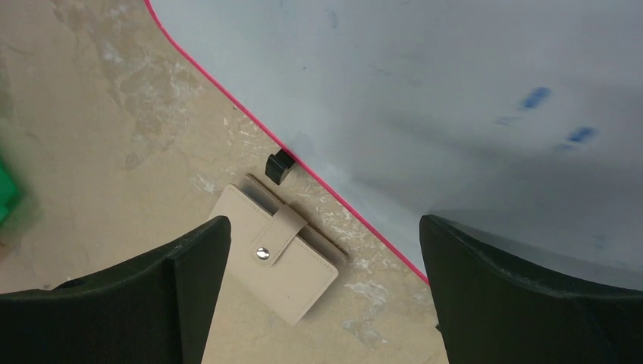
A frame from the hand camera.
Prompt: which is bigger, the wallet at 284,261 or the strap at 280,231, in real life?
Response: The wallet

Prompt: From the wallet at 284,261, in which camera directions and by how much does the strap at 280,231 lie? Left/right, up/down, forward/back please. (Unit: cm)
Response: Left: 0.2 centimetres / up: 2.3 centimetres / back: 0.7 centimetres

